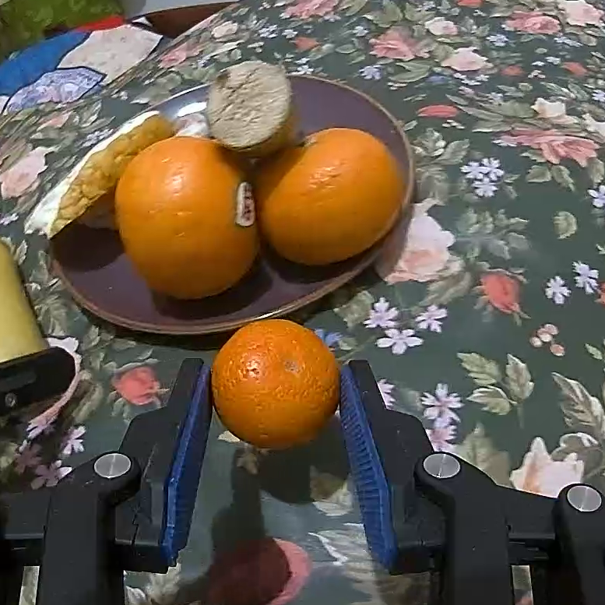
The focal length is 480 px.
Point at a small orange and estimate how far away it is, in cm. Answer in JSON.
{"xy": [276, 381], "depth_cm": 11.1}
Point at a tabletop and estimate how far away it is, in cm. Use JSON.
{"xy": [557, 226], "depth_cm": 19.7}
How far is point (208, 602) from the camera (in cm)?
11.9
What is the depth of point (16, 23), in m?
1.29
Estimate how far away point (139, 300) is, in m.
0.21
